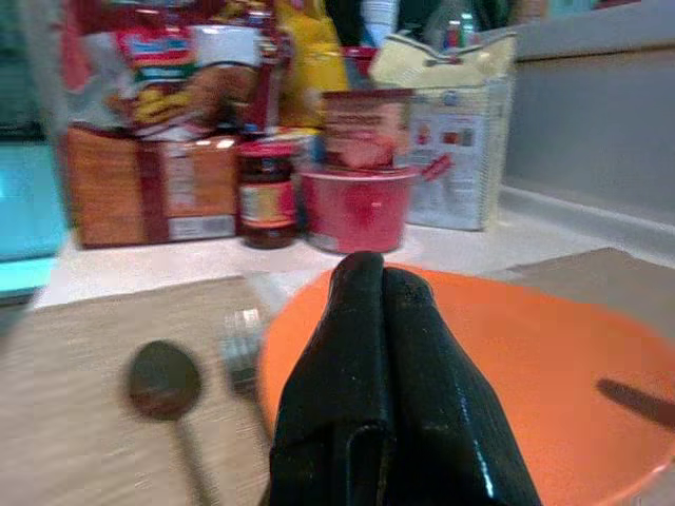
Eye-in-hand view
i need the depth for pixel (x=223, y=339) around 0.276 metres
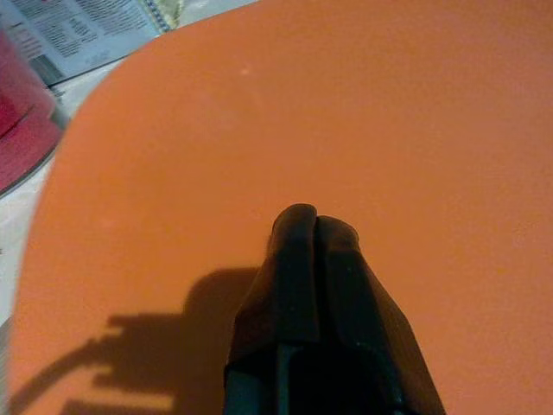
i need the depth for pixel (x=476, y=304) around 0.093 metres
